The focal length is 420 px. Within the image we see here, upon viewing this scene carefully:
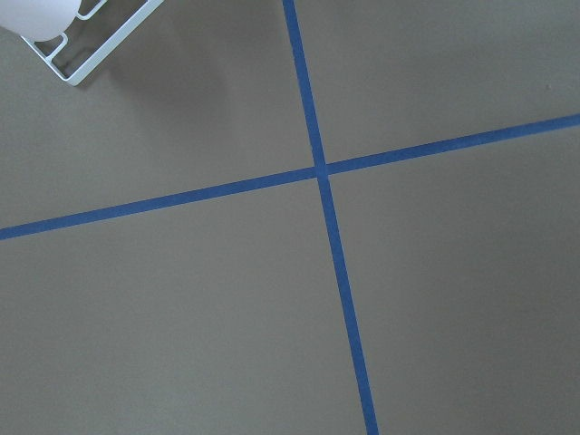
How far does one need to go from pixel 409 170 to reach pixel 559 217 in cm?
13.4

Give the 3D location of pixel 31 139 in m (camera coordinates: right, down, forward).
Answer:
(-0.238, -0.074, 0.386)

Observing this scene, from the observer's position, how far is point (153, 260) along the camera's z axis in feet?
1.248

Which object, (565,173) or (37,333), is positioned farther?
(37,333)

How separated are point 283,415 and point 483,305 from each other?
20.0 centimetres

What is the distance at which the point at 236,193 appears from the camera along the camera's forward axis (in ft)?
1.234

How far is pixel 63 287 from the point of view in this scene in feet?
1.263

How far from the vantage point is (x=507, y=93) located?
364 millimetres

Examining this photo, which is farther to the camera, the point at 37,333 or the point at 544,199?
the point at 37,333

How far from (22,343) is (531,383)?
45.8cm

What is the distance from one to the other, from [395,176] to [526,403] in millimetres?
227

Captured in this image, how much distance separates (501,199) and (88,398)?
0.410 m

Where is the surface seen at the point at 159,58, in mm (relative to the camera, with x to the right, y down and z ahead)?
(-118, -145, 379)

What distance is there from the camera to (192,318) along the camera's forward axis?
0.379m

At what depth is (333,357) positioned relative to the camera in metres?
0.372

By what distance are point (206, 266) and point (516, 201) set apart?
277 millimetres

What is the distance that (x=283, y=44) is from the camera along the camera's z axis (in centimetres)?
37.3

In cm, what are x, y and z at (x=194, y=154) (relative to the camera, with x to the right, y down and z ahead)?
(-8.6, -5.9, 37.8)

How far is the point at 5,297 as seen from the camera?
38.8 centimetres

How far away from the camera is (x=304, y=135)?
1.222 feet
